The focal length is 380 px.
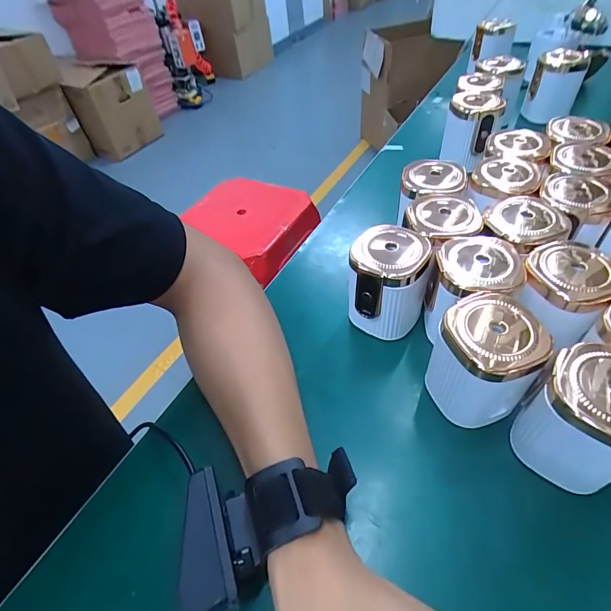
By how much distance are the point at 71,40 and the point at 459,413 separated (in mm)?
2837

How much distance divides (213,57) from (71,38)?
2.560 feet

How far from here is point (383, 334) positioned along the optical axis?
308 millimetres

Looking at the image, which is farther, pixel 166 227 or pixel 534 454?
pixel 166 227

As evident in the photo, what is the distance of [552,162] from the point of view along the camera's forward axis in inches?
13.70

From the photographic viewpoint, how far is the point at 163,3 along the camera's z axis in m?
2.13

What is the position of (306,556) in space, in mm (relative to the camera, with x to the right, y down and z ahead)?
(1, 115, 175)

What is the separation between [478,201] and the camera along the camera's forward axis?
320 mm

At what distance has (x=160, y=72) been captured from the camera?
2224 mm

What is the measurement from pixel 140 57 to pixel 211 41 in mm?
430

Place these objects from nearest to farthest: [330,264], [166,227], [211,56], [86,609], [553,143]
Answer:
[86,609]
[166,227]
[553,143]
[330,264]
[211,56]

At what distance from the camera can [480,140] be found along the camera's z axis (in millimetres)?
430

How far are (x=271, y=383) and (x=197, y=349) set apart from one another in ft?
0.20

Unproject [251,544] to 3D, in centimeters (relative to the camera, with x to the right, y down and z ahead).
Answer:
(-2.7, 12.1, 19.4)

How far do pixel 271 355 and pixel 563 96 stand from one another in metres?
0.58

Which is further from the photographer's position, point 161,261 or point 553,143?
point 553,143

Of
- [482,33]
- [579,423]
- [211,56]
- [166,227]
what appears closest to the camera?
[579,423]

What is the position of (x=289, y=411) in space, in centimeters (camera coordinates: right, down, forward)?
(-1.0, 6.5, 23.3)

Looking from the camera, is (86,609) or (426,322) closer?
(86,609)

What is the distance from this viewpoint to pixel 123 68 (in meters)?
1.93

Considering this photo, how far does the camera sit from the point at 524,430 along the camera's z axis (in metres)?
0.23

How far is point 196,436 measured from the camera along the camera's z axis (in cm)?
25.9

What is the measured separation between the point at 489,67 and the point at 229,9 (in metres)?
2.12
